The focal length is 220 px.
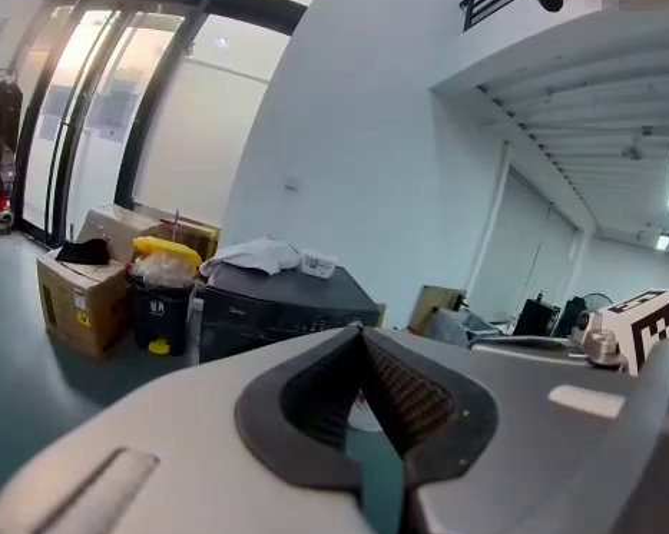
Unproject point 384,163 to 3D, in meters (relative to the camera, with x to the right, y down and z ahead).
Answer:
(0.362, -0.751, 1.428)

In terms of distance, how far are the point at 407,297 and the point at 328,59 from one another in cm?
201.1

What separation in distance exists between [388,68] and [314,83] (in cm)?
61.4

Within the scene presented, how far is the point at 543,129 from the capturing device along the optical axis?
1307 millimetres

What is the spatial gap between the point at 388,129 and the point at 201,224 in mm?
1666

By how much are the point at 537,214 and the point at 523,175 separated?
2.661 ft

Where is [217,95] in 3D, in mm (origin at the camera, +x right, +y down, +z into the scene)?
(-963, -1282, 1261)

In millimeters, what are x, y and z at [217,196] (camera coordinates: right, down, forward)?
(-944, -525, 1563)

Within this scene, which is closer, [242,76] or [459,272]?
[242,76]

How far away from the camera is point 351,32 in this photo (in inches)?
39.51

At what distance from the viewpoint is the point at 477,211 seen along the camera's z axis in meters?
1.81

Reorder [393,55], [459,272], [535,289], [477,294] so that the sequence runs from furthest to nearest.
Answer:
[535,289] → [477,294] → [459,272] → [393,55]

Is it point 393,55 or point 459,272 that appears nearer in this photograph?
point 393,55

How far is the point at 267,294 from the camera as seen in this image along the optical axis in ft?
2.18

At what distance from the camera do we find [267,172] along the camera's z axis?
127.2 centimetres

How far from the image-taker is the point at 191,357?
52.69 inches

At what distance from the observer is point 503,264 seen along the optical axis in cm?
236.4

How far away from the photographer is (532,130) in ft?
4.70

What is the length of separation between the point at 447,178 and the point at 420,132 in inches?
18.60

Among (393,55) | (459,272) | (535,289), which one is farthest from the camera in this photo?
(535,289)

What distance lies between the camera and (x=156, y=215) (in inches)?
58.10

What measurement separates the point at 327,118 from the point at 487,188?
5.629 feet
